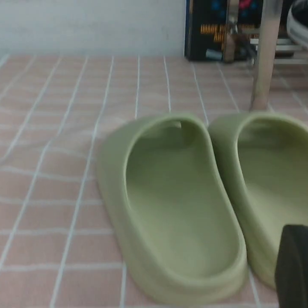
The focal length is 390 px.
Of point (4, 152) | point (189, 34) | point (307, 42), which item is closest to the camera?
point (4, 152)

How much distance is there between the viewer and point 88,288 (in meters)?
0.283

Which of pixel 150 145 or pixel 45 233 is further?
pixel 150 145

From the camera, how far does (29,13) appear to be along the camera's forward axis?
0.738m

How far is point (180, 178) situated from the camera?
37.0cm

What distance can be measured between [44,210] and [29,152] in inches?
3.91

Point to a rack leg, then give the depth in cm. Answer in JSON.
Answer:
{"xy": [265, 56], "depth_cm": 47.9}

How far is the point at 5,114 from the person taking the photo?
53.7cm

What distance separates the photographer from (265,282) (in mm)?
283

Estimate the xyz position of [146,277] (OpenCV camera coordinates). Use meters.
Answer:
(-0.005, 0.088, 0.276)

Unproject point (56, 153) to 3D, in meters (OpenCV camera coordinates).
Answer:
(-0.108, -0.001, 0.431)

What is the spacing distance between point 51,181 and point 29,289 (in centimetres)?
13.3

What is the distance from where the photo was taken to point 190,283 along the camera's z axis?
25.9 centimetres

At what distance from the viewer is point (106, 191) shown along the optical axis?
0.348m

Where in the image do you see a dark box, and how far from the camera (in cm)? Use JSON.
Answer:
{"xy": [216, 30], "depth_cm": 68.5}

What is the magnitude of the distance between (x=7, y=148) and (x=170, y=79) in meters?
0.300

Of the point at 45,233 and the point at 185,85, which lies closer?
the point at 45,233

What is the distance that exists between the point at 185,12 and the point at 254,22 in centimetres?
13.6

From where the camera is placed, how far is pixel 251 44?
0.677m
